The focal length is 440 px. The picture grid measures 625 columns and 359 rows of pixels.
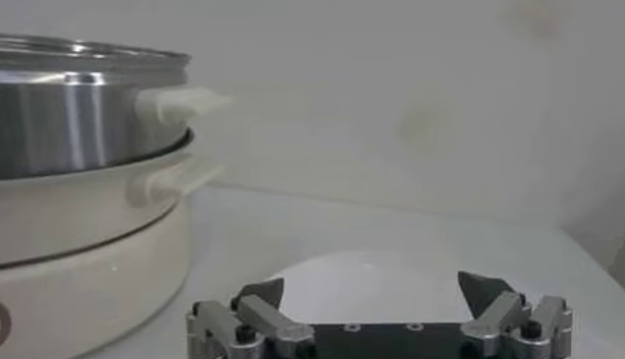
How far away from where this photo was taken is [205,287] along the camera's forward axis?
17.65 inches

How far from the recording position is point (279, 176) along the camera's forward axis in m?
0.72

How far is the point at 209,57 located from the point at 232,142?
5.43 inches

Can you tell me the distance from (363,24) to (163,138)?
0.40 metres

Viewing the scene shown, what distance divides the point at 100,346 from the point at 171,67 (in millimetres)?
228

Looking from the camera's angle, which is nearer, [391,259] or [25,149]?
[25,149]

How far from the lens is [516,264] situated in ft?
1.76

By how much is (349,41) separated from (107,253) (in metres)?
0.46

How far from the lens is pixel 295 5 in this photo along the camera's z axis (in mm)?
661

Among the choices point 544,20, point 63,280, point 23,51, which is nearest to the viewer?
point 23,51

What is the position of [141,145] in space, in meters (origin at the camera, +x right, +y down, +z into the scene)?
(-0.125, -0.025, 0.332)

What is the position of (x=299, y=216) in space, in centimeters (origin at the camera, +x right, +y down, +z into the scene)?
(-1.8, 5.4, 64.3)

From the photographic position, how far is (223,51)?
0.70 m

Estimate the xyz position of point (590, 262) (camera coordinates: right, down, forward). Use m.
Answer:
(0.379, 0.113, 0.555)

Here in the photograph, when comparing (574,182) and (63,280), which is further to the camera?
(574,182)

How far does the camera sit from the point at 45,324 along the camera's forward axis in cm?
30.9

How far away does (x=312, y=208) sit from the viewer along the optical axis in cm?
67.6

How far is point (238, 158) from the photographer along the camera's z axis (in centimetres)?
72.3

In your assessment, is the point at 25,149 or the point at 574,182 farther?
the point at 574,182

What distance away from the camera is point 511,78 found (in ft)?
2.03

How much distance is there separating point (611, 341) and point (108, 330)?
0.45 metres

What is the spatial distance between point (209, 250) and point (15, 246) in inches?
9.71

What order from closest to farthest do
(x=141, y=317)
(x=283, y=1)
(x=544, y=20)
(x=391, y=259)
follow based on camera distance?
(x=141, y=317)
(x=391, y=259)
(x=544, y=20)
(x=283, y=1)
